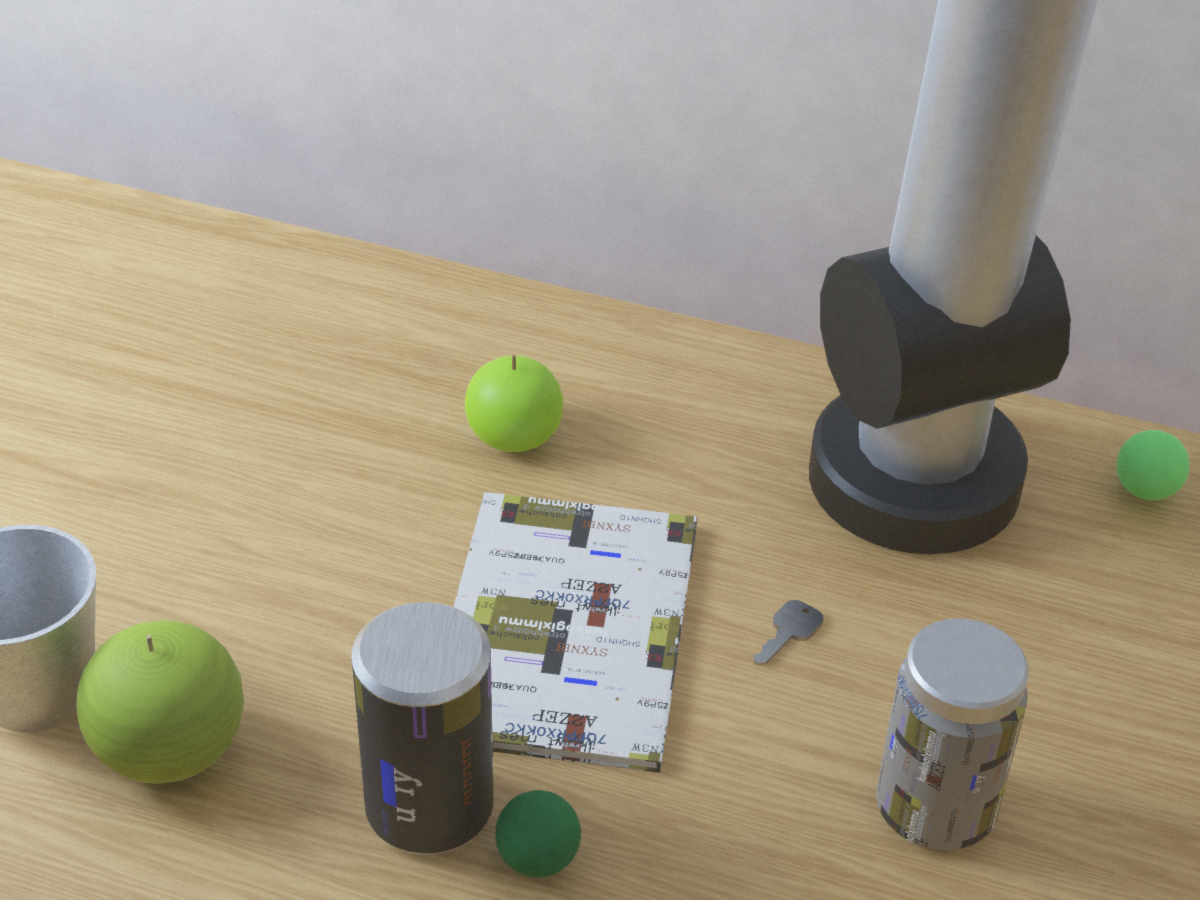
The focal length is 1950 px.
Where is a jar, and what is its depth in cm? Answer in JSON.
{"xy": [952, 733], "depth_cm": 93.1}
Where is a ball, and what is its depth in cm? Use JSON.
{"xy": [1153, 465], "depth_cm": 116.6}
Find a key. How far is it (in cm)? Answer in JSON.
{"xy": [790, 628], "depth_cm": 110.3}
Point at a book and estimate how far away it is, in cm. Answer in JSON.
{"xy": [579, 625], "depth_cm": 109.3}
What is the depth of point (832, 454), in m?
1.166
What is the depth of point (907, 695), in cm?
94.5
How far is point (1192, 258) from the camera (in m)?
1.286
